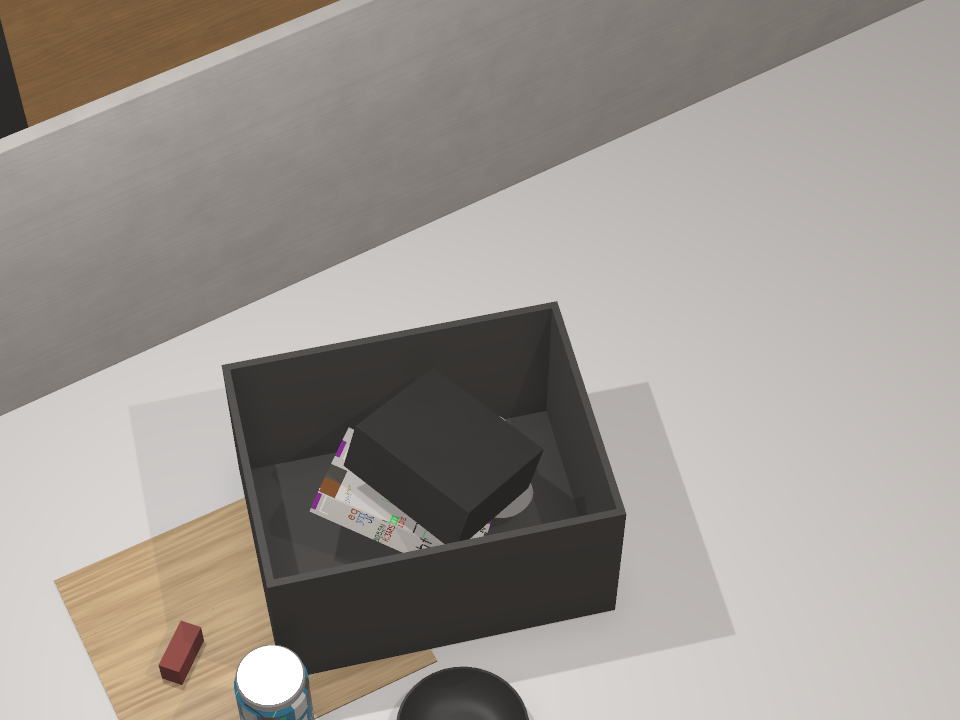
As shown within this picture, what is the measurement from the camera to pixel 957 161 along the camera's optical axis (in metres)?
2.886

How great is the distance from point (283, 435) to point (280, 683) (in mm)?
384

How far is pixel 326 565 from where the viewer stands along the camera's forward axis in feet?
8.227

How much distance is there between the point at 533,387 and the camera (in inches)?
101.85

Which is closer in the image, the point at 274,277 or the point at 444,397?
the point at 444,397

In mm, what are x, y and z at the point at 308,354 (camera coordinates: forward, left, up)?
(2420, 198, 6)

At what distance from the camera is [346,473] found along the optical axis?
2.457m

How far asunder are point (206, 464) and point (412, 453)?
362 mm

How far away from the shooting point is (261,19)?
14.251 feet

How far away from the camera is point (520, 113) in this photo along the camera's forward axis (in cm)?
282.5

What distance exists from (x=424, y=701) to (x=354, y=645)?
10.3 cm

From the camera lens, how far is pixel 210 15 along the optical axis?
4.350 m

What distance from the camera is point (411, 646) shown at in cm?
243.1

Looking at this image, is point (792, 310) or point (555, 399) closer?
point (555, 399)

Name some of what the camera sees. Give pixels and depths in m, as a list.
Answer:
- jar [273,685]: 2.257 m

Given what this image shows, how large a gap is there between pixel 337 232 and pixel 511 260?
0.237 metres

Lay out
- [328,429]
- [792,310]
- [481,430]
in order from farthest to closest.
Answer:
[792,310] > [328,429] > [481,430]

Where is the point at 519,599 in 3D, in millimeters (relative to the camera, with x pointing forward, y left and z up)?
(2400, -45, -275)
